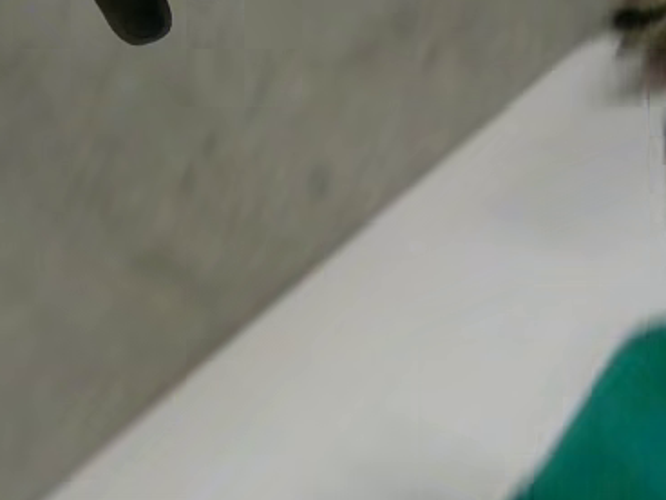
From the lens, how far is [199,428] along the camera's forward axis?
596 mm

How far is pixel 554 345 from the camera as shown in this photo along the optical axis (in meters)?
0.41

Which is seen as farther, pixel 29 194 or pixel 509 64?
pixel 509 64

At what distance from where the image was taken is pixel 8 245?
63.1 cm

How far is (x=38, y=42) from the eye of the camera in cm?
62.9

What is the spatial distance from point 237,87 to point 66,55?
0.16 m

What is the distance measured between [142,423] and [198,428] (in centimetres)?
10.1

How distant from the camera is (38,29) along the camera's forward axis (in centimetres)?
62.8

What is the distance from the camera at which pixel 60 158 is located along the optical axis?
64.4 centimetres

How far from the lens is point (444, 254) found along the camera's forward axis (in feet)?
1.96

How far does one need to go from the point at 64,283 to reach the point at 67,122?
141 millimetres

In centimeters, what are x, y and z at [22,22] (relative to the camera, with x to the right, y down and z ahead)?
(-26.1, -19.3, 62.2)

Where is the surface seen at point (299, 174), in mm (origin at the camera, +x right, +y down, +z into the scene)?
(-33, -79, 747)

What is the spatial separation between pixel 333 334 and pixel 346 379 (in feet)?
0.26

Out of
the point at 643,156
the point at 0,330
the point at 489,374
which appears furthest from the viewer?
the point at 0,330

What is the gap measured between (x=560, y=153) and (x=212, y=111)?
0.34 metres

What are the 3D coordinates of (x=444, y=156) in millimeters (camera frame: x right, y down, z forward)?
(133, -111, 830)

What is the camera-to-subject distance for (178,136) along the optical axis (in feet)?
2.26

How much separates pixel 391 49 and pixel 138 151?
30.1cm

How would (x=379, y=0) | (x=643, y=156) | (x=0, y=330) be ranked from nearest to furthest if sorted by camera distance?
(x=643, y=156) < (x=0, y=330) < (x=379, y=0)

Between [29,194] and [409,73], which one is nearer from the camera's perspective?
[29,194]

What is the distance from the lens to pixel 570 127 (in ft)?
2.22
